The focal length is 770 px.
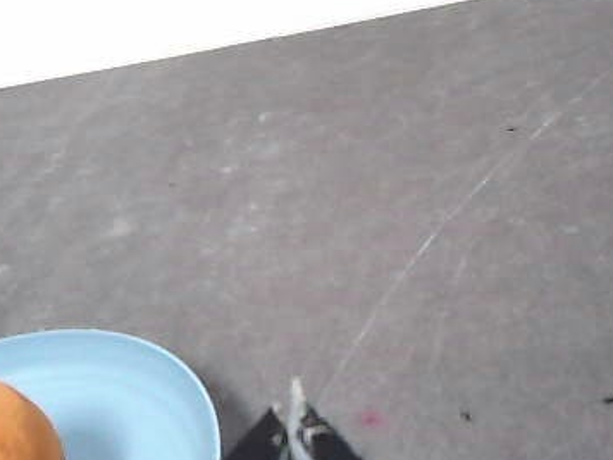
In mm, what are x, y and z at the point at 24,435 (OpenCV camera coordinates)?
(-96, 70, 260)

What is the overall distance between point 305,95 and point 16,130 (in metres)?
0.26

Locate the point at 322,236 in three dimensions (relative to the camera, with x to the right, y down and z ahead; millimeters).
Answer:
(9, 4, 430)

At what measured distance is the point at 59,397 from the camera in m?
0.34

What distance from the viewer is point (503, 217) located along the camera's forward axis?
0.41m

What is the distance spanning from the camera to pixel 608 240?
1.232ft

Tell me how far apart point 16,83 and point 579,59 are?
546mm

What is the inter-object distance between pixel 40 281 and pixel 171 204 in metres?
0.10

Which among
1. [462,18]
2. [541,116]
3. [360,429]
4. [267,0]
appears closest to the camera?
[360,429]

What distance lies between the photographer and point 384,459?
0.29m

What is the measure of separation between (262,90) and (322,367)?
14.16 inches

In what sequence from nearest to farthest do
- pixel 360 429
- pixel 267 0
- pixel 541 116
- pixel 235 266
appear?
pixel 360 429 → pixel 235 266 → pixel 541 116 → pixel 267 0

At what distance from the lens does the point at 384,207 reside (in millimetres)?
444

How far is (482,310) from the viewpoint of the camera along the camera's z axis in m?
0.35

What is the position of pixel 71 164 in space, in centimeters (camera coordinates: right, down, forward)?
(-17.9, -5.0, 59.3)

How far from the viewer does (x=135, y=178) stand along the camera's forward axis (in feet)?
1.80

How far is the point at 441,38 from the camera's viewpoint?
0.67 metres

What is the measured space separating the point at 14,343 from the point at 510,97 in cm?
35.8

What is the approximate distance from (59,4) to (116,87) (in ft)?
0.36

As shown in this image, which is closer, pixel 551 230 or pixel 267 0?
pixel 551 230

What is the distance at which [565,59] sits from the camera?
0.57 m

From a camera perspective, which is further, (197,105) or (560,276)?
(197,105)
